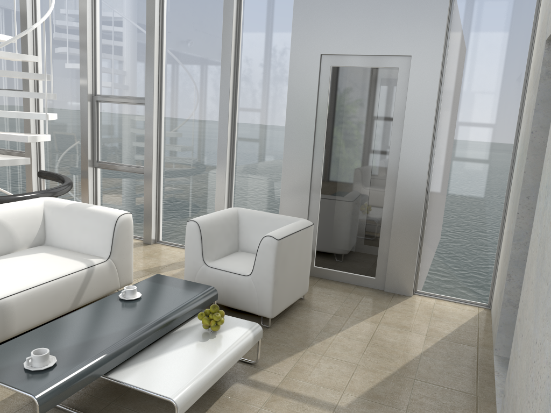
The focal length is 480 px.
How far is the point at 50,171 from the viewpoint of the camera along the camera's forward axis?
18.5 ft

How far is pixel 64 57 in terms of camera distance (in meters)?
5.62

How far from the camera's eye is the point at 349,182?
14.5ft

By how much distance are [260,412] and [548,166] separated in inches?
72.6

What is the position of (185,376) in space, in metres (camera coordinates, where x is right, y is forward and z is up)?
(-0.44, 2.31, -0.82)

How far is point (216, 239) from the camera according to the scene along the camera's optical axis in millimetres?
3813

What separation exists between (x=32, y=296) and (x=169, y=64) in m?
2.94

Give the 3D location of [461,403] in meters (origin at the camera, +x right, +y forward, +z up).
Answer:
(1.06, 2.72, -1.12)

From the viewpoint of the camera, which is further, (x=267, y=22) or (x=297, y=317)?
(x=267, y=22)

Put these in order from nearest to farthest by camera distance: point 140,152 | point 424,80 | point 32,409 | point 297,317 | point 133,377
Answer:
point 133,377
point 32,409
point 297,317
point 424,80
point 140,152

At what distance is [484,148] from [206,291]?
102 inches

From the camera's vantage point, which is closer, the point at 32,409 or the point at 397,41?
the point at 32,409

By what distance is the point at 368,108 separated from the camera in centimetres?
425

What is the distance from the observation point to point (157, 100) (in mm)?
5162

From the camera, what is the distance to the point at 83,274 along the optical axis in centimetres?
343

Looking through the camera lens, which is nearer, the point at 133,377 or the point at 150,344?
the point at 133,377

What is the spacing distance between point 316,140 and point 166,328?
7.99ft

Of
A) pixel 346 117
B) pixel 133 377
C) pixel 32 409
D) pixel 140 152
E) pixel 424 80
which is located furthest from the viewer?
pixel 140 152

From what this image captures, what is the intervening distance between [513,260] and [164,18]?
160 inches

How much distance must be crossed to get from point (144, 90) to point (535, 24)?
3.80 meters

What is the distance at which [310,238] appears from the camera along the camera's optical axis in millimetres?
3874

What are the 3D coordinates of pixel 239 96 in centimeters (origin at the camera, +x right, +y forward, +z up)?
(-36, 482, 111)

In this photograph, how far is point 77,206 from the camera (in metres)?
3.89
